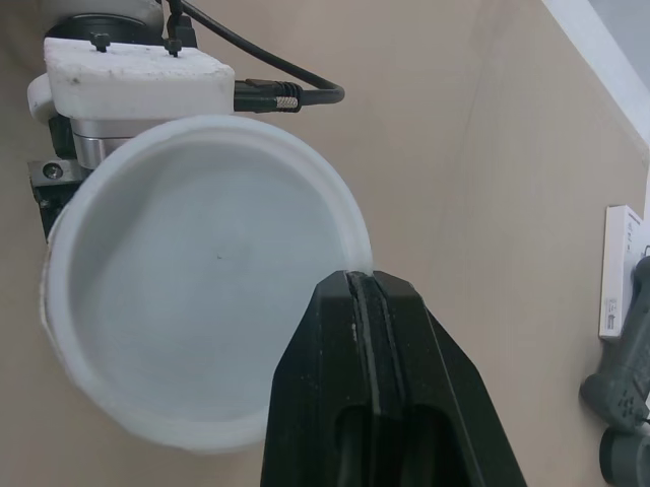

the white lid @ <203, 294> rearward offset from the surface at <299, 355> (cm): 4
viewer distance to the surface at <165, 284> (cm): 10
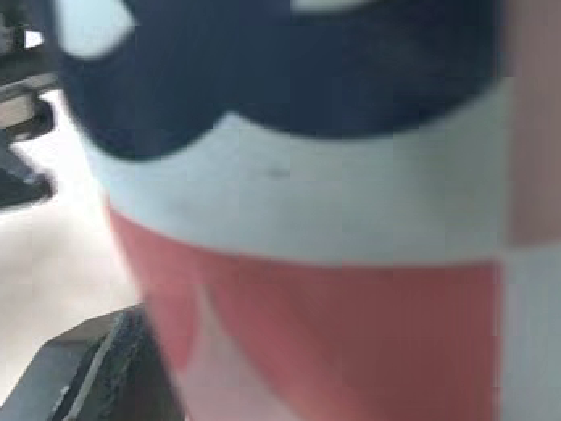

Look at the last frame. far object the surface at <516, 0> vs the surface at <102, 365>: surface at <102, 365>
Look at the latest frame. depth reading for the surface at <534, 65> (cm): 4
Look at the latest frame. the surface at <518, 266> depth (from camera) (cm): 5
